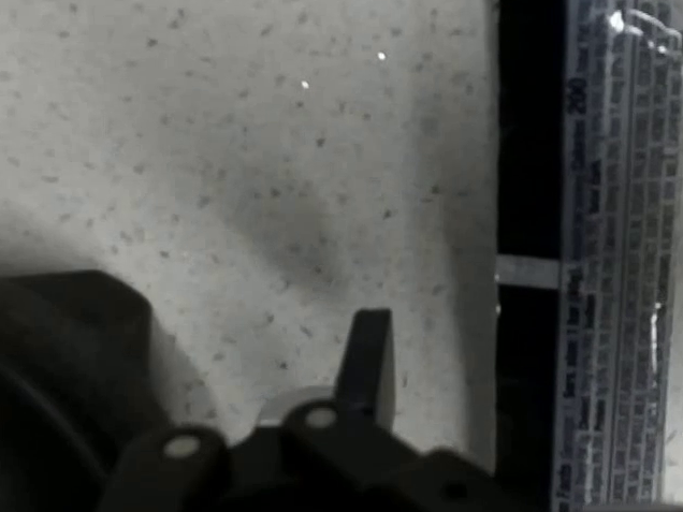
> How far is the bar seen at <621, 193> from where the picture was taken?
about 5.6 in
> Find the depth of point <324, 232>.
about 7.2 in
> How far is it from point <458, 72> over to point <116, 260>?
about 3.7 in
